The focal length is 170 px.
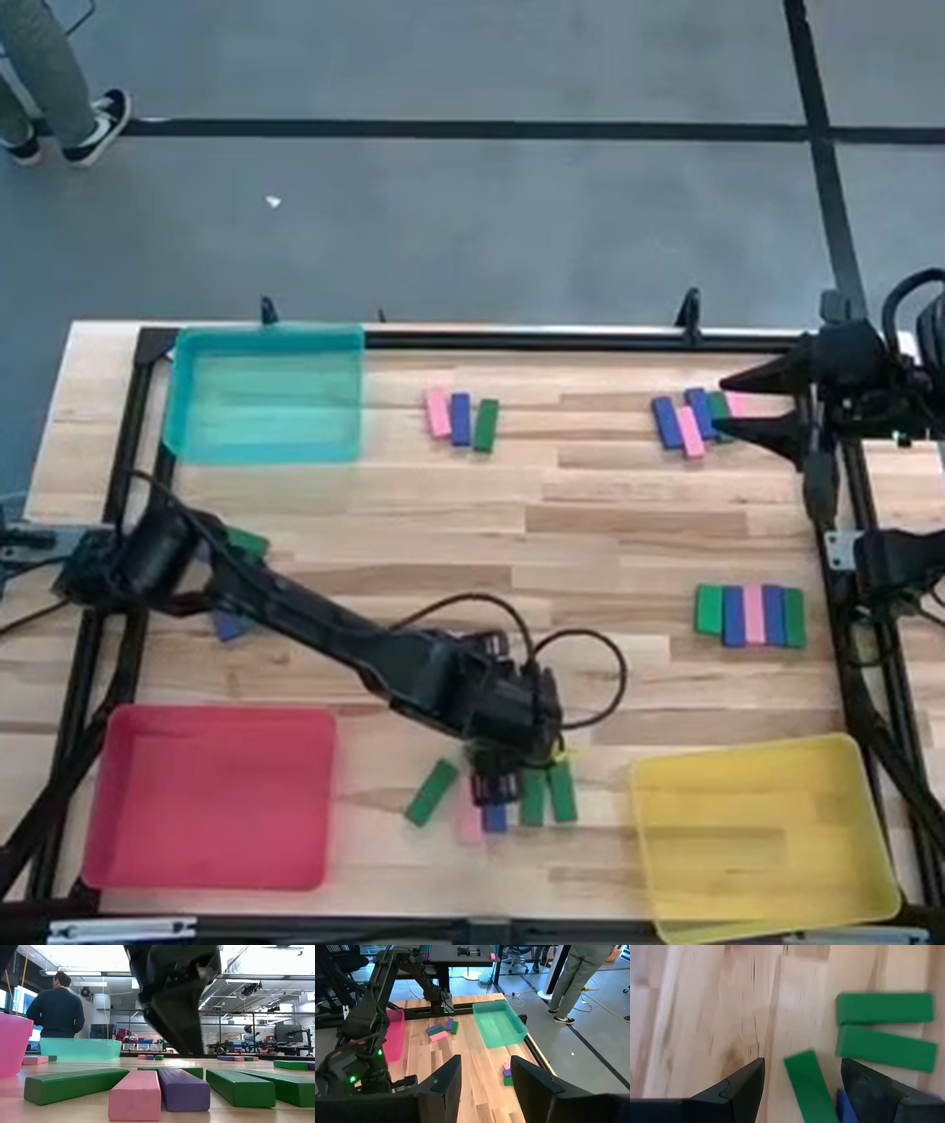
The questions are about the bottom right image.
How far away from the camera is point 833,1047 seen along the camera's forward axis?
138mm

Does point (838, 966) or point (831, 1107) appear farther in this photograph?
point (838, 966)

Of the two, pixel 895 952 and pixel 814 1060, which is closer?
pixel 814 1060

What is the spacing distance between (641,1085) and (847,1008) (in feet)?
0.555

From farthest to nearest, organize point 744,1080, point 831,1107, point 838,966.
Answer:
1. point 838,966
2. point 831,1107
3. point 744,1080

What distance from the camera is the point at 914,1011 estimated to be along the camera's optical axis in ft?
0.419

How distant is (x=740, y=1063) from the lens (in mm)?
133

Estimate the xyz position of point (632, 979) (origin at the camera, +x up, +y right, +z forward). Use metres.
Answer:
(0.043, -0.122, 0.134)

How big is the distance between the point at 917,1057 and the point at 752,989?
0.459 ft

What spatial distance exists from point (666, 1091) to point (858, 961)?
0.189 metres

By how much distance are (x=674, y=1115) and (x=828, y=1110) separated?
0.109 meters

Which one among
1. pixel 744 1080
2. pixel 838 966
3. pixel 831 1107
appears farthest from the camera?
pixel 838 966

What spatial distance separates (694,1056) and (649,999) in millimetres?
57

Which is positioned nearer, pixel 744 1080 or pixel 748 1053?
pixel 744 1080

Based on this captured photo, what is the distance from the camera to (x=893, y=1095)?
6.1 cm

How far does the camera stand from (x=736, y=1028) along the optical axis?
0.135 metres

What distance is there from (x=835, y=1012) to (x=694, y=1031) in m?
0.115

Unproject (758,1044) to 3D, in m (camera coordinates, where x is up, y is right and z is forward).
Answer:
(-0.009, -0.023, 0.135)

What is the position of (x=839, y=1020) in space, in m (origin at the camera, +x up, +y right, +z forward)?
(0.010, 0.041, 0.131)

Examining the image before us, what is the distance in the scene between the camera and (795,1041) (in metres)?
0.136

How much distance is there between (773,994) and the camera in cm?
13.8

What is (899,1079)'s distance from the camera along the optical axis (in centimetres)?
13.8

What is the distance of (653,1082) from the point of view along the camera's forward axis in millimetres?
129
